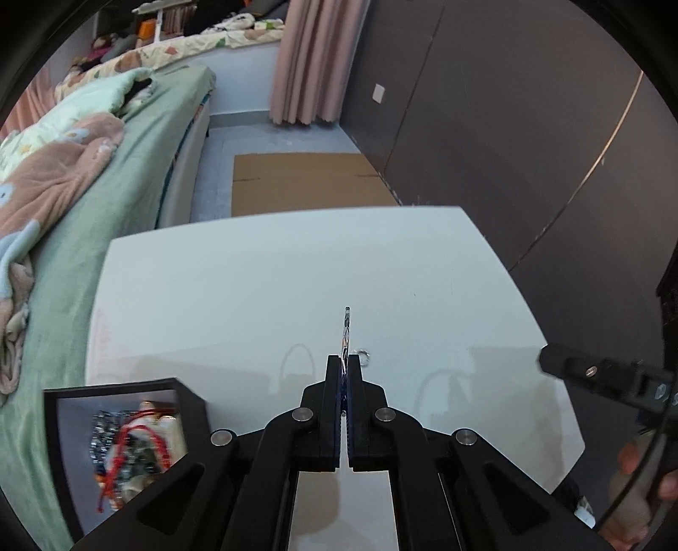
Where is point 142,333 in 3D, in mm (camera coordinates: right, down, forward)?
(-153, 30, 157)

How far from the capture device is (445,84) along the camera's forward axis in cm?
61.7

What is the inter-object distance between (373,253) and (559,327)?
556mm

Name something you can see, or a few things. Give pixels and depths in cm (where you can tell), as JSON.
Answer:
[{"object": "dark wall", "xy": [509, 127], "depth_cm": 47.8}, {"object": "white table", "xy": [276, 288], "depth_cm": 20.5}, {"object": "black box", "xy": [123, 449]}, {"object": "thin silver bangle", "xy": [345, 331]}, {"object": "small ring", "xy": [365, 355]}, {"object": "green sheet", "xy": [127, 178]}]

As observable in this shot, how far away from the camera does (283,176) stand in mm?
1018

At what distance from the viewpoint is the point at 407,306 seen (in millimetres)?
221

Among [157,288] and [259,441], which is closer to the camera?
[259,441]

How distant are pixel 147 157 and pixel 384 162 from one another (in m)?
1.020

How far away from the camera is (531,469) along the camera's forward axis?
14.7 cm

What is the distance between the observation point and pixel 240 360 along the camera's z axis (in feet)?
0.549

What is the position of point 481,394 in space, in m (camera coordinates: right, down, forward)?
(0.118, 0.084, 0.186)

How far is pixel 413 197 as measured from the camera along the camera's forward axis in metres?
0.957

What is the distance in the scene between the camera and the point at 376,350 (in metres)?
0.194

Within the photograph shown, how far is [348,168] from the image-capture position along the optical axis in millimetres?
1150

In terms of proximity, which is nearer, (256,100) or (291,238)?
(291,238)

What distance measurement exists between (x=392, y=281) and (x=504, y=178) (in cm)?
58.7

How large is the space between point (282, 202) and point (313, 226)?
0.753m

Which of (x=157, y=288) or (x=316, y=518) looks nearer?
(x=316, y=518)
